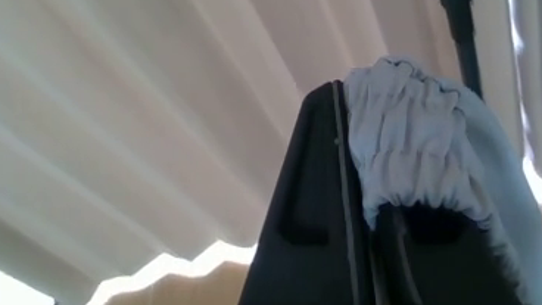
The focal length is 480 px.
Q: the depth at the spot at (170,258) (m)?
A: I'd estimate 1.471 m.
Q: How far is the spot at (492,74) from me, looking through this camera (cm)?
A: I'd say 89.1 cm.
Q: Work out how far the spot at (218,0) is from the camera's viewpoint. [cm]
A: The spot at (218,0) sits about 75.6 cm away.
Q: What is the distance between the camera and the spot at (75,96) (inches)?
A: 35.6 in, roughly.
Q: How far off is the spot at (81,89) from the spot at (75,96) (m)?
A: Just about 0.023 m.
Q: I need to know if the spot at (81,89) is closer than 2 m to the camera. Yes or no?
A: yes
